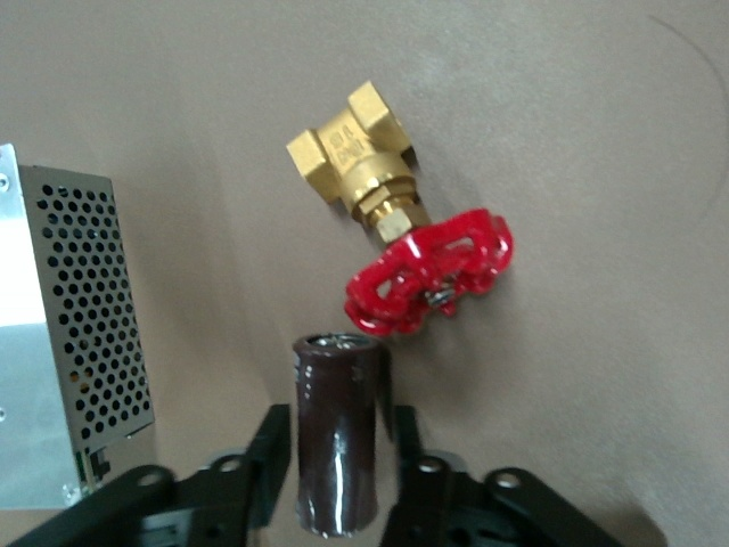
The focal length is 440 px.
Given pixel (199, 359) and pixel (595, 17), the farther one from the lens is pixel (199, 359).
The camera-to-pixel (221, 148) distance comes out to 17 cm.
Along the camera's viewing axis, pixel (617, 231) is 14 cm out.
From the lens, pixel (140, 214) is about 18 cm away.
